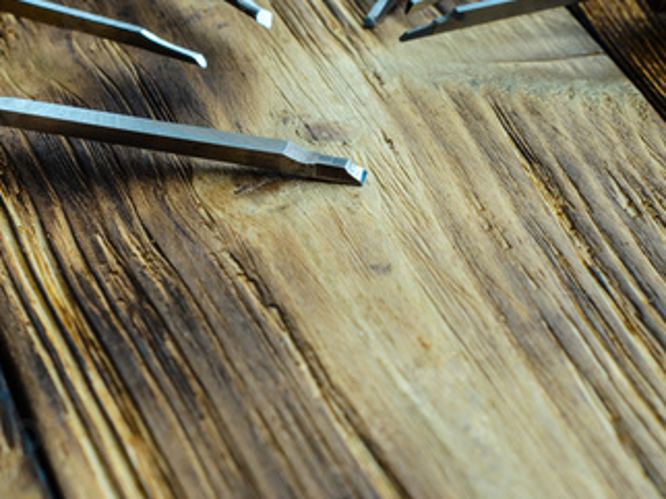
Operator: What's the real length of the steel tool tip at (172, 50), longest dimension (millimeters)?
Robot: 12 millimetres
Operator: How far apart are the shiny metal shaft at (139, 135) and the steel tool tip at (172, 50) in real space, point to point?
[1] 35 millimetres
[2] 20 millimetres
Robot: 2
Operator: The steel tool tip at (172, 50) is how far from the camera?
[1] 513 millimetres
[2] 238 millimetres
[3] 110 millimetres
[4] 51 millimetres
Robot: 2
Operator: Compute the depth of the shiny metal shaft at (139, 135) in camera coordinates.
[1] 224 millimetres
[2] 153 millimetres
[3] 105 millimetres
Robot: 1
